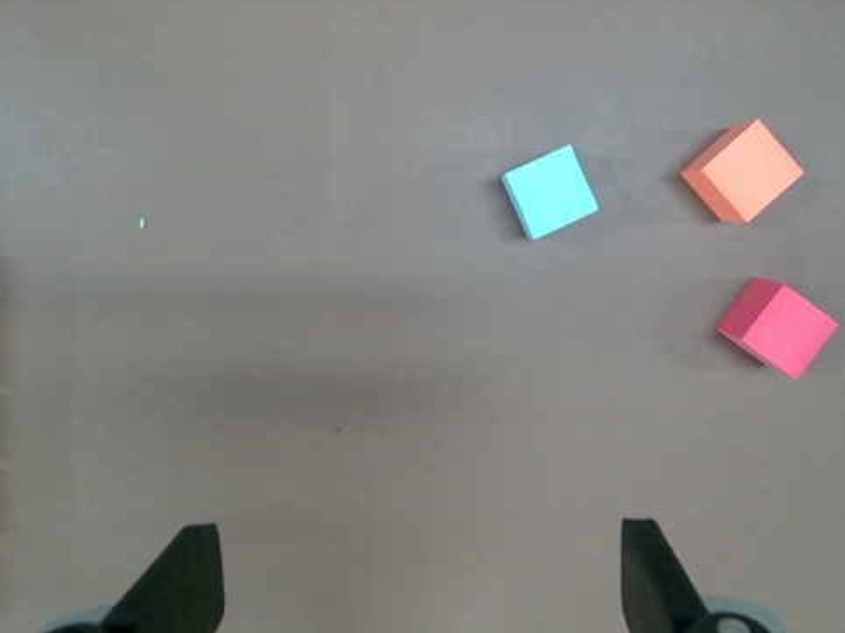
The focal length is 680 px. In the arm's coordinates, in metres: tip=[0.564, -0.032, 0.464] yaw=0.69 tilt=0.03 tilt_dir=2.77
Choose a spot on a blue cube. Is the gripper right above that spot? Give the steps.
Blue cube: pixel (551, 192)
Where the gripper would land: (458, 305)
Gap right in the image ≈ 0.079 m
Gap up in the image ≈ 0.101 m
Image right, in the arm's axes = (cos(yaw), sin(yaw)) = (cos(0.69), sin(0.69)) = (0.771, 0.637)
Image up, in the arm's axes = (-sin(yaw), cos(yaw)) = (-0.637, 0.771)
Move = gap right × image right + gap up × image up = 0.079 × (0.771, 0.637) + 0.101 × (-0.637, 0.771) = (-0.003, 0.128) m
Goal = tip + move = (0.564, -0.032) + (-0.003, 0.128) = (0.561, 0.096) m
Distance to move = √((-0.003)² + 0.128²) = 0.128 m
Lined up (within 0.02 m)? 0.128 ≥ 0.02, so no
